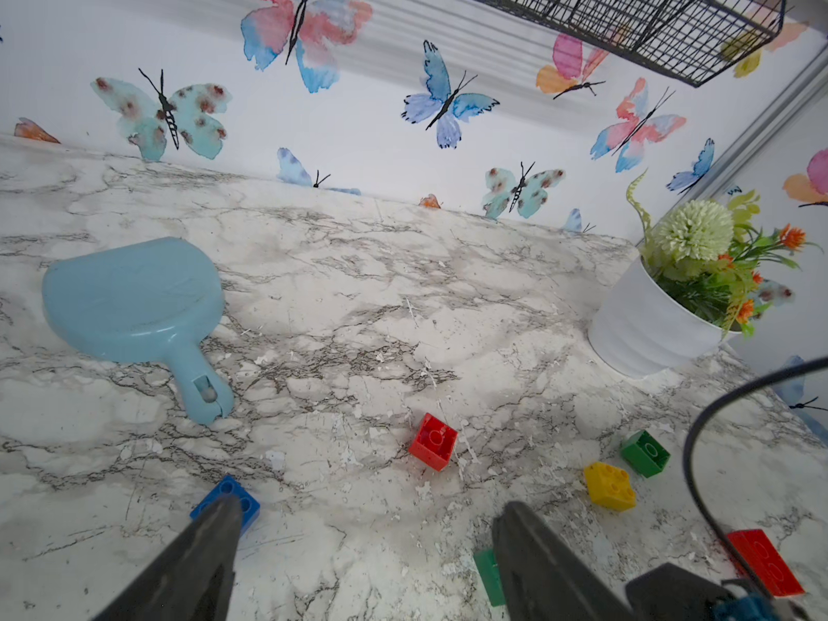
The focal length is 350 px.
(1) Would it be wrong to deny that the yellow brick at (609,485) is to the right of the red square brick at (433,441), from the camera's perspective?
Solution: yes
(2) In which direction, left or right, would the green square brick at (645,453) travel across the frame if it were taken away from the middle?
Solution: right
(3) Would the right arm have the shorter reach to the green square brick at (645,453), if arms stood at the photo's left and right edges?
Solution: yes
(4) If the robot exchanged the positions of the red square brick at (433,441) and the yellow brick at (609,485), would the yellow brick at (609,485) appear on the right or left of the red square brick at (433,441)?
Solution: left
